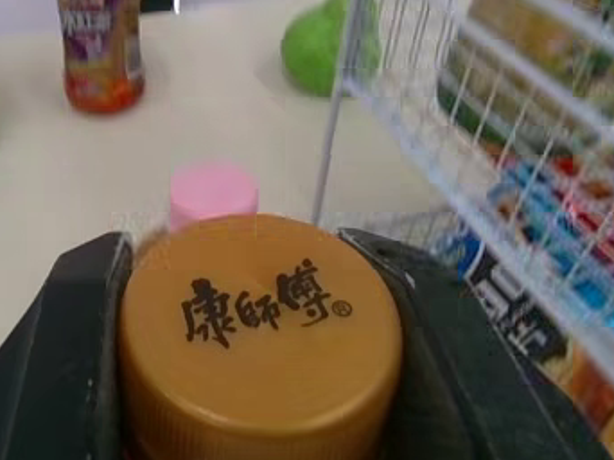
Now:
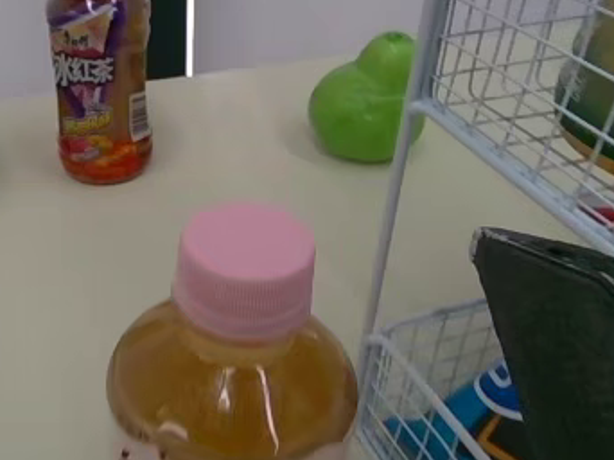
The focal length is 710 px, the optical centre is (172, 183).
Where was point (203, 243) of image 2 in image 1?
[186, 196]
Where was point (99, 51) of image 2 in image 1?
[100, 5]
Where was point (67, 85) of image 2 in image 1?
[72, 34]
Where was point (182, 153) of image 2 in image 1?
[170, 87]
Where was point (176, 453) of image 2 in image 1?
hidden
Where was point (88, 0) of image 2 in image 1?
out of view
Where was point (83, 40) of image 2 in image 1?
out of view
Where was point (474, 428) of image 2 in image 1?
hidden
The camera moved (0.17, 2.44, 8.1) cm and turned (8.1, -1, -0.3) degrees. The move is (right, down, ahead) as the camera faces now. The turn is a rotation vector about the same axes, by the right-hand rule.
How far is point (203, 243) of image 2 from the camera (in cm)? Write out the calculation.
Same point in image 1: (186, 196)
Lens distortion: small
Corrected for the turn = (186, 196) rotated by (-8.1, 1, 0.3) degrees = (198, 297)
Disparity in y = 297 - 243 = 54 px
Pixels from centre = 297 - 183 = 114 px
Depth = (focal length × move down - pixels from centre × move ahead) / disparity = (710 × 2.44 - 114 × 8.1) / 54 = (1732.4 - 923.4) / 54 = 809 / 54 = 15.0 cm
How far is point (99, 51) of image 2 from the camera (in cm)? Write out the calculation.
Same point in image 1: (100, 5)
Lens distortion: small
Corrected for the turn = (100, 5) rotated by (-8.1, 1, 0.3) degrees = (115, 109)
Disparity in y = 109 - 51 = 58 px
Pixels from centre = 109 - 183 = -74 px
Depth = (focal length × move down - pixels from centre × move ahead) / disparity = (710 × 2.44 - (-74) × 8.1) / 58 = (1732.4 - (-599.4)) / 58 = 2331.8 / 58 = 40.2 cm
